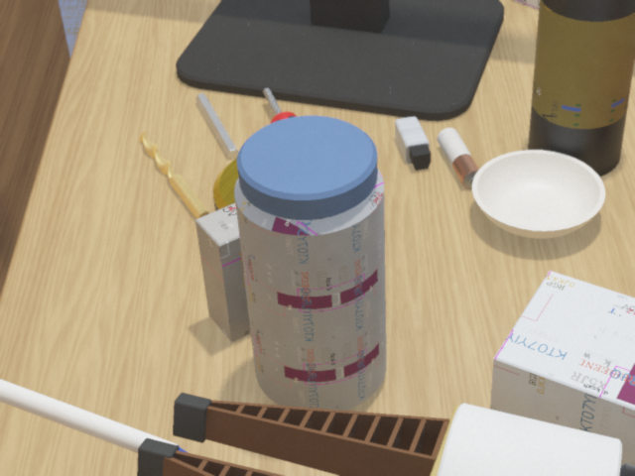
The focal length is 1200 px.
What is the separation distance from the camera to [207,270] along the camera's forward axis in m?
0.652

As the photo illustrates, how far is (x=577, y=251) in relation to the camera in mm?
712

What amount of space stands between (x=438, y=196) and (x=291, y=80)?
0.518ft

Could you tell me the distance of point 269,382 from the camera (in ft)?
2.021

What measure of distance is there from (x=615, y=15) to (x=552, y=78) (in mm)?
57

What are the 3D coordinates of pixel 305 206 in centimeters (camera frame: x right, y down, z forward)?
(-0.5, -1.4, 53.1)

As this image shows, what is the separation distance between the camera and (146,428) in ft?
2.039

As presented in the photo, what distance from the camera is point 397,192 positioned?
0.763 m

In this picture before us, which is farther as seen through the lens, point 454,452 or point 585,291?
point 585,291

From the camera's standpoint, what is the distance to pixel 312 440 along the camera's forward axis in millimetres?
496

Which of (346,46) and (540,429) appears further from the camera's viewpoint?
(346,46)

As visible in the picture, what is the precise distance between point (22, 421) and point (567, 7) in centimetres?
38.2

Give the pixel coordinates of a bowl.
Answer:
[538,192]

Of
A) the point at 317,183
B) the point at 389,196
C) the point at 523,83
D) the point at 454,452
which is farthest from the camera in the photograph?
the point at 523,83

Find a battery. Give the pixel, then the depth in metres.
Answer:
(458, 156), 0.766 metres

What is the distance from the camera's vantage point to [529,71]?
2.830 feet

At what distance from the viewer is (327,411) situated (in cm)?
51.0

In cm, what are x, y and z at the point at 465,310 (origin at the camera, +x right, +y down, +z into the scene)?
(8.4, 4.1, 67.7)

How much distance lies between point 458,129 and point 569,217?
0.118 metres
